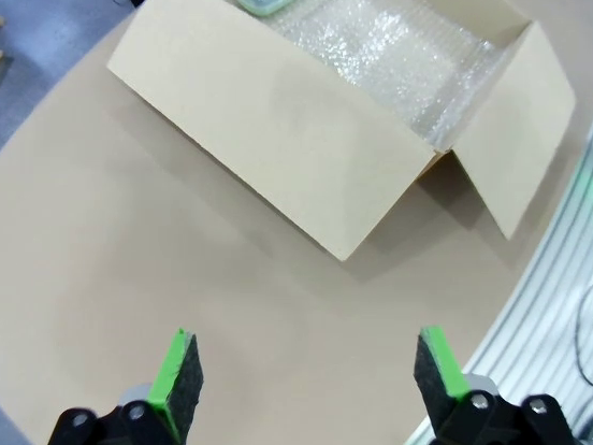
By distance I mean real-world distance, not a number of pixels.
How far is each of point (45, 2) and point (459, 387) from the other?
91.26 inches

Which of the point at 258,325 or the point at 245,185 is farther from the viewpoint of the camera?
the point at 245,185

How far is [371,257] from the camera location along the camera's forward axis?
1.298 ft

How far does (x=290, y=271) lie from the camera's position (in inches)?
15.24

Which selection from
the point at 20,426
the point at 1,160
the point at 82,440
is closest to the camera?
the point at 82,440

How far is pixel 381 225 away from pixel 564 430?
1.101ft

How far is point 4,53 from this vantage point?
4.741ft

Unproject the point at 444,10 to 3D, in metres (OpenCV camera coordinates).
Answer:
(0.203, -0.293, 0.455)

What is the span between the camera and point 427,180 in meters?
0.418

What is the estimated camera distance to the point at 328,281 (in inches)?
15.26

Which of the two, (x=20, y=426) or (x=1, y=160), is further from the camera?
(x=1, y=160)

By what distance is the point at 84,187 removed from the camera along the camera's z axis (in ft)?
1.283

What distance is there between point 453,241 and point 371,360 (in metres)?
0.157

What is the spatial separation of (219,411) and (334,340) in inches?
5.38

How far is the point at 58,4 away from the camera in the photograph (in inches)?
59.58

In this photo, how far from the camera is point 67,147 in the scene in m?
0.400

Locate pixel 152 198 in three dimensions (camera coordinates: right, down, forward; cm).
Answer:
(-15.3, -2.6, 39.4)

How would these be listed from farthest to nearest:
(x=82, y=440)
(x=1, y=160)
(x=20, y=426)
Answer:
(x=1, y=160) > (x=20, y=426) > (x=82, y=440)

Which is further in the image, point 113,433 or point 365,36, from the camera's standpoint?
point 365,36

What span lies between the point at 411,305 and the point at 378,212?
0.120 meters

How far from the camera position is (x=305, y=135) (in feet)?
1.111

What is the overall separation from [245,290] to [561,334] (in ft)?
1.759

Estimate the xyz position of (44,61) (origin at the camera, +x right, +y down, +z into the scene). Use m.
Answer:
(-1.170, -0.758, 1.440)
